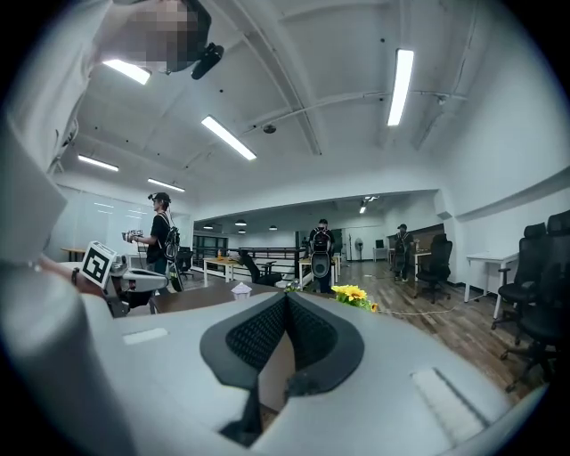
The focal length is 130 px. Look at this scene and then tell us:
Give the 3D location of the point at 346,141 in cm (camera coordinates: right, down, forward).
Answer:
(135.9, -196.4, 268.5)

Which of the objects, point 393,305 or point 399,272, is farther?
point 399,272

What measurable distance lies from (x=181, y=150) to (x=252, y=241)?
4048 mm

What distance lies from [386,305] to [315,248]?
1.61 meters

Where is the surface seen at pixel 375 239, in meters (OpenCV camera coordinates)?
(3.551, 0.564, 4.857)

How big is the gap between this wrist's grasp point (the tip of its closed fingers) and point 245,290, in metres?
0.47

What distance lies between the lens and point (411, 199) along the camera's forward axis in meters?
3.29

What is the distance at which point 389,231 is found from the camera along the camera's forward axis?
4.68m

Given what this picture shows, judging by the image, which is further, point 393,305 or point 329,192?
point 329,192

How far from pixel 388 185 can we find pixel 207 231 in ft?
20.83

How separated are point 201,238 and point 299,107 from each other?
5755 mm

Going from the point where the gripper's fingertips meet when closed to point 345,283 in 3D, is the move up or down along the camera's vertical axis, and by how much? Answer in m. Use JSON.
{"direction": "down", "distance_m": 1.550}

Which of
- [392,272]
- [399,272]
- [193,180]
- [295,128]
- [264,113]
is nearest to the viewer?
[264,113]

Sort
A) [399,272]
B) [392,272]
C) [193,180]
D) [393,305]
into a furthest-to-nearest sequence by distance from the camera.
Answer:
[193,180] > [392,272] > [399,272] > [393,305]

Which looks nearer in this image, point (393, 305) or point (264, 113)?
point (393, 305)

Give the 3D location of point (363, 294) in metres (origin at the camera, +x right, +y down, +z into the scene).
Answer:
(0.295, 0.269, 0.446)

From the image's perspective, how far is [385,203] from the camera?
469.9cm

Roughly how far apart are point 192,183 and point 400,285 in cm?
753.2

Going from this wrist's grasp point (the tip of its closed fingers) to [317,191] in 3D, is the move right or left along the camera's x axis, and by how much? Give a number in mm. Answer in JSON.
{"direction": "right", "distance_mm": 709}

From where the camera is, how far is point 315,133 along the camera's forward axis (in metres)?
2.45

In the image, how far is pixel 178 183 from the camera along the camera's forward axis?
14.316 ft

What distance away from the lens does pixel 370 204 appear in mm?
4954

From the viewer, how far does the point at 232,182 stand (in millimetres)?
4276

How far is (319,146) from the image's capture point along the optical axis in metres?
2.87

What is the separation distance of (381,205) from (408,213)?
1.26m

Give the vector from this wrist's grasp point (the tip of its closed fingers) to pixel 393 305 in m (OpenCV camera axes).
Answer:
(1.800, 1.306, 1.622)

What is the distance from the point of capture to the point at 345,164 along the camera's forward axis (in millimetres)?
2848
